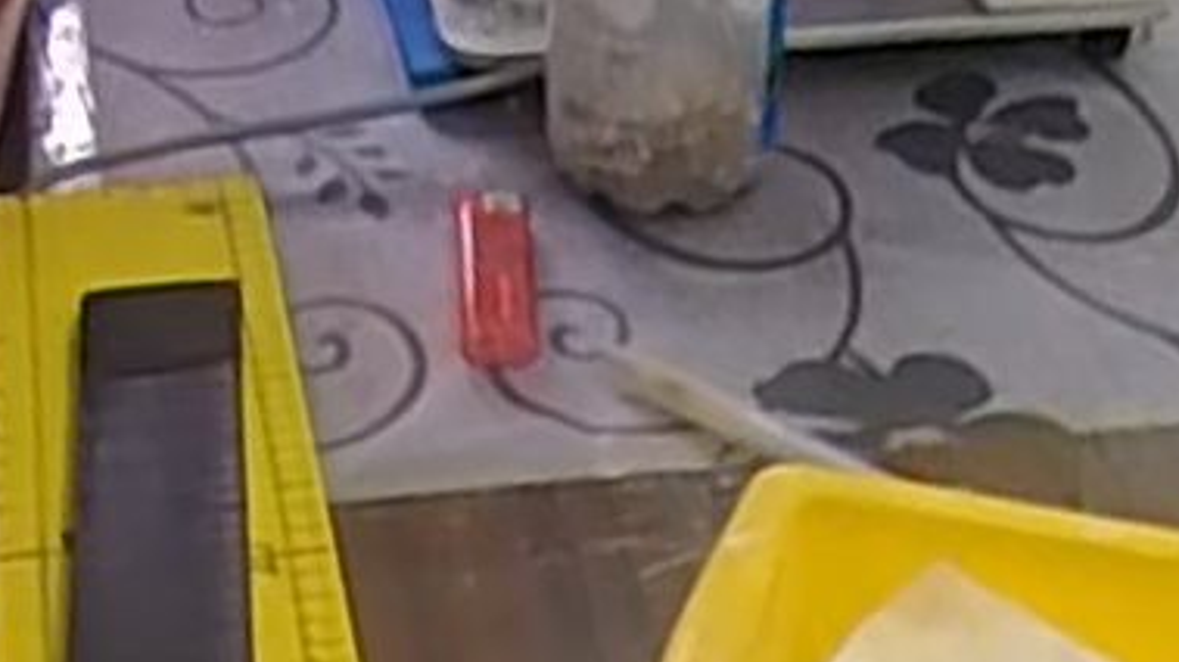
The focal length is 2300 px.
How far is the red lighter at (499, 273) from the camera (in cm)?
64.9
